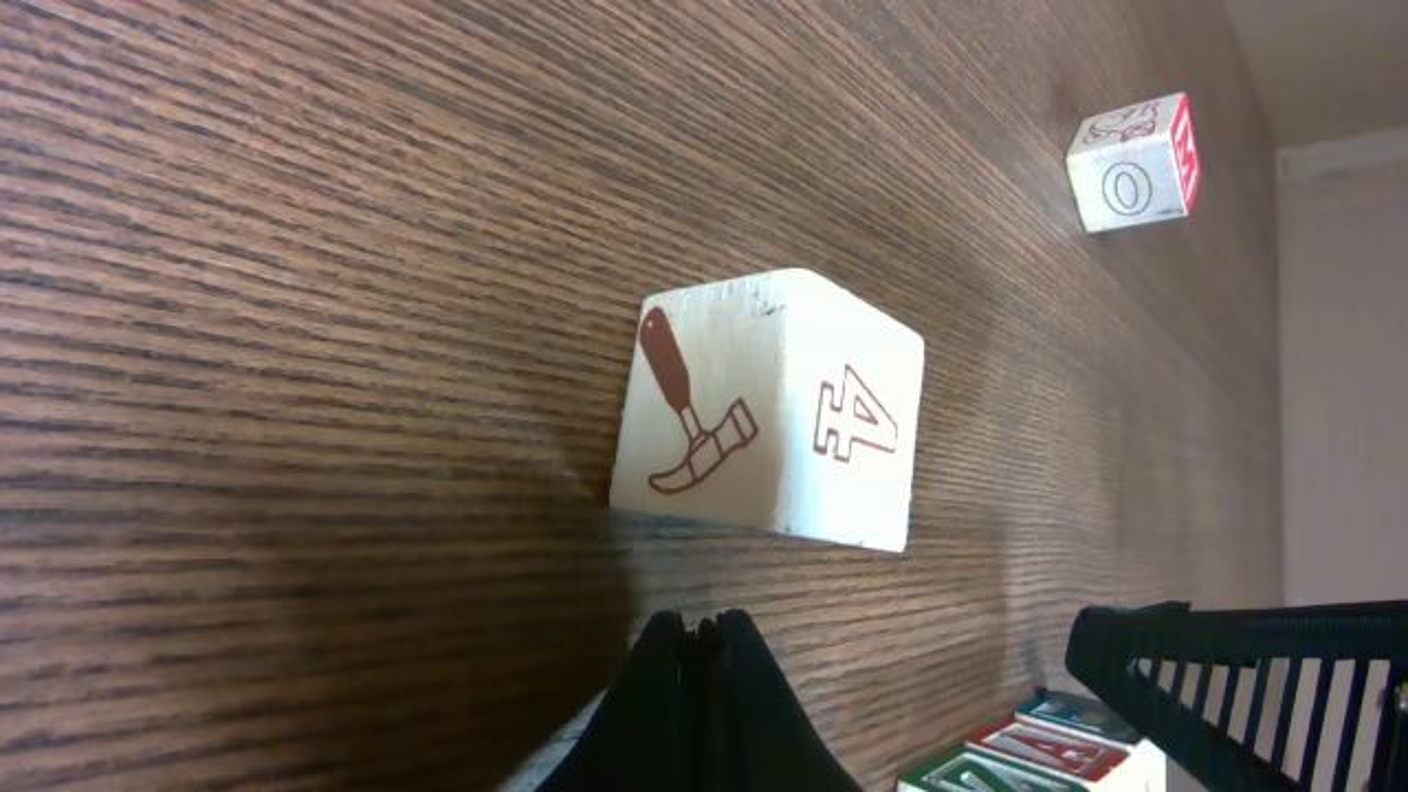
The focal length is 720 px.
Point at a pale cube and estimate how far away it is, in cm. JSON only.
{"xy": [771, 419], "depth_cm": 7.9}
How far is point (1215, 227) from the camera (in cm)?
41.8
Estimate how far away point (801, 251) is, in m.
0.13
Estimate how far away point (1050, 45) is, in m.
0.23
